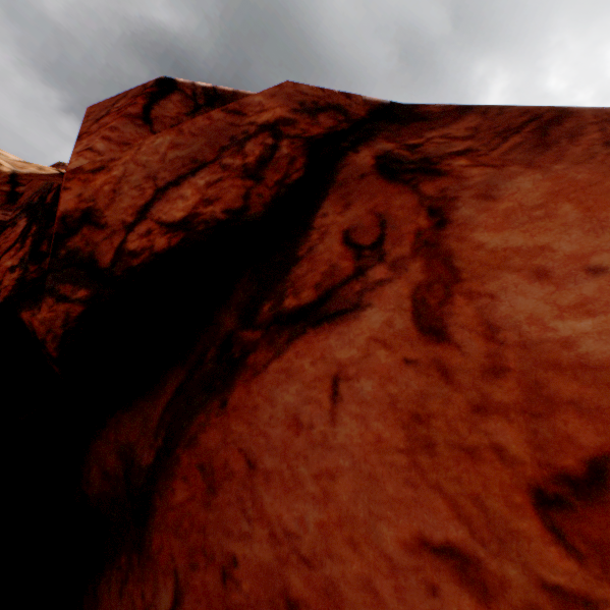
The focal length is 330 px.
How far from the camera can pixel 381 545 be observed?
2.64m

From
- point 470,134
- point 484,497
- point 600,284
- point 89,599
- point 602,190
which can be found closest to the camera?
point 484,497

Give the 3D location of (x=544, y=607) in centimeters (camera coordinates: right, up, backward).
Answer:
(152, -192, -205)

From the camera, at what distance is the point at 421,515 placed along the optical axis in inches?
102

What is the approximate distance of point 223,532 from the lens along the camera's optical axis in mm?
3462

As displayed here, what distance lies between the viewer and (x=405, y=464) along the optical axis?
2.78m

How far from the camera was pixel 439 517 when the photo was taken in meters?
2.51

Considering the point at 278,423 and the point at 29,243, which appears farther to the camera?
the point at 29,243

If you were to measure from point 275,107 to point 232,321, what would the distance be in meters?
3.22

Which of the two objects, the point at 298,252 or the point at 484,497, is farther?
the point at 298,252

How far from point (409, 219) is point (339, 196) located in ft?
3.75

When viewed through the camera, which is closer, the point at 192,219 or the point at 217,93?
the point at 192,219

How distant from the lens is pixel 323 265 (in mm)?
4256

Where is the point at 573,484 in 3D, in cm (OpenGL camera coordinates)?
(183, -122, -220)

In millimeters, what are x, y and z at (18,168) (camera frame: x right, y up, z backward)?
(-7714, 3673, -8848)

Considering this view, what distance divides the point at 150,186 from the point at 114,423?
3952 mm

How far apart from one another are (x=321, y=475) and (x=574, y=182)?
3770 millimetres

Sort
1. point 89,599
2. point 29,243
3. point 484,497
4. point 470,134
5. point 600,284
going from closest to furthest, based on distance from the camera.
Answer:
point 484,497, point 600,284, point 470,134, point 89,599, point 29,243

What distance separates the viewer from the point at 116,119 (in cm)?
582

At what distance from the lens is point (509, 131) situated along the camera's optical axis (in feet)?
12.9

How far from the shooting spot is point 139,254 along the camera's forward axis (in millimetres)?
4709

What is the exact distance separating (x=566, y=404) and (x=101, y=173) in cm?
647

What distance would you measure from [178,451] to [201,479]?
0.61 meters
